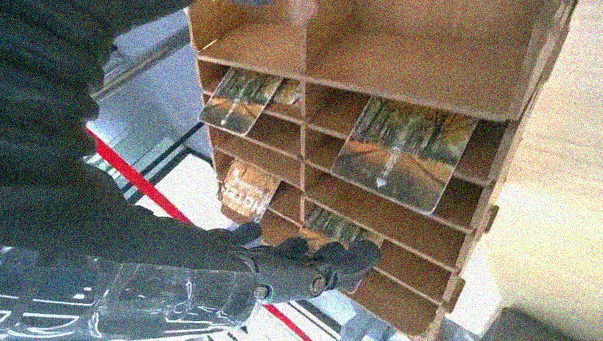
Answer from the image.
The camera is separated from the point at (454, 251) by 0.122 m.
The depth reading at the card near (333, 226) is 0.157 m.
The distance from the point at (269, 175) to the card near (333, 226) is 0.051 m.
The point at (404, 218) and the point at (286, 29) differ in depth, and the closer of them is the point at (404, 218).
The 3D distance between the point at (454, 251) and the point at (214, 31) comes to 0.163 m.
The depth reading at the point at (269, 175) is 0.184 m.
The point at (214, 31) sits 0.171 m from the camera.
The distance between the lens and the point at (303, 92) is 0.130 m.
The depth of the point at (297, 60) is 0.136 m.
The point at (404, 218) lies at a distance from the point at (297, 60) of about 0.085 m.
